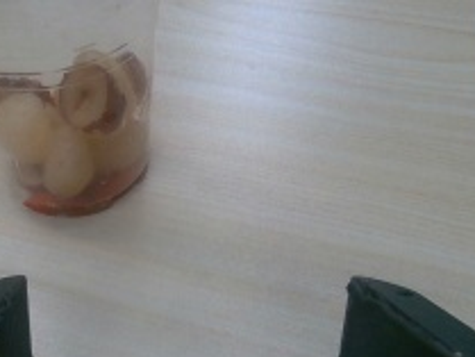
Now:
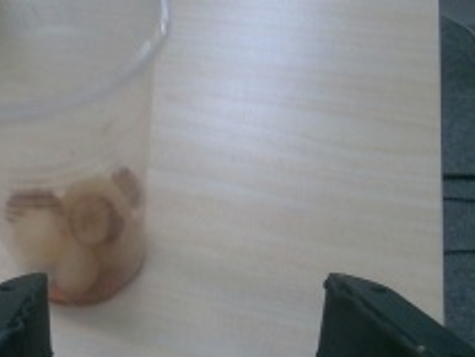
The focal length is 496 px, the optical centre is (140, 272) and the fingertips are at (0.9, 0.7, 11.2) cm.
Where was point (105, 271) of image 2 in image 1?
[102, 173]
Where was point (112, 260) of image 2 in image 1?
[111, 160]
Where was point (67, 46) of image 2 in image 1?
out of view
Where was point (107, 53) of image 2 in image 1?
out of view
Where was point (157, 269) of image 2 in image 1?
[163, 178]
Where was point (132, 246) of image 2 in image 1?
[135, 147]
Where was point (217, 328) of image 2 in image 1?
[232, 242]
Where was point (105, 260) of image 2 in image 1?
[102, 159]
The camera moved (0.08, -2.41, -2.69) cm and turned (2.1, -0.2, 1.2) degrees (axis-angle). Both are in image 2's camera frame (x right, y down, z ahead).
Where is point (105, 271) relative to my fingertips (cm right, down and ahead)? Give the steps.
In image 1: (102, 173)
Lens distortion: small
Without the rotation = (102, 173) rotated by (-2.1, 0.2, -1.2) degrees = (102, 193)
Parallax in y = 193 − 271 = -78 px
Pixels from centre = 193 − 272 = -79 px
Depth = (focal length × move down − pixels from centre × move ahead) / parallax = (496 × (-2.41) − (-79) × (-2.69)) / (-78) = (-1195.36 − 212.51) / (-78) = -1407.87 / (-78) = 18.0 cm
Right of the camera = (x − centre x) × depth / focal length = (105 − 140) × 18.0 / 496 = -1.3 cm
Down from the camera = (y − centre y) × depth / focal length = (271 − 272) × 18.0 / 496 = 0.0 cm
Offset = (right, down, depth) − fingertips = (-1.3, 0.0, 18.0) − (0.9, 0.7, 11.2) = (-2.2, -0.7, 6.8) cm
If I closed now, would that point be between the fingertips? no
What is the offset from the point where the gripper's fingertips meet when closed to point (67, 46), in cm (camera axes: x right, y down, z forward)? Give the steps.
In image 1: out of view, so can't triangulate
Depth ≈ 15.8 cm
Right of the camera = (x − centre x) × depth / focal length = (67 − 140) × 15.8 / 496 = -2.3 cm
Down from the camera = (y − centre y) × depth / focal length = (46 − 272) × 15.8 / 496 = -7.2 cm
Offset = (right, down, depth) − fingertips = (-2.3, -7.2, 15.8) − (0.9, 0.7, 11.2) = (-3.2, -7.9, 4.6) cm
If I closed now, would that point be between the fingertips? no
